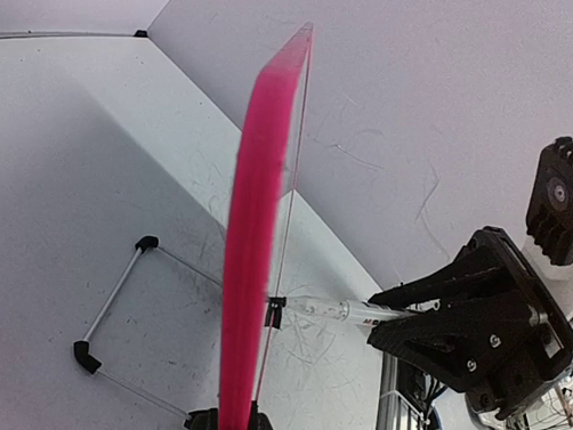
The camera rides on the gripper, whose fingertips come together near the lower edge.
<question>How should I move, left or right, to get my gripper in line with the slim white-barrelled marker pen at (329, 308)?</question>
<answer>right</answer>
<question>I need the approach-axis distance from the fingertips to the slim white-barrelled marker pen at (329, 308). I need it in meters. Just the number.</question>
<answer>0.071</answer>
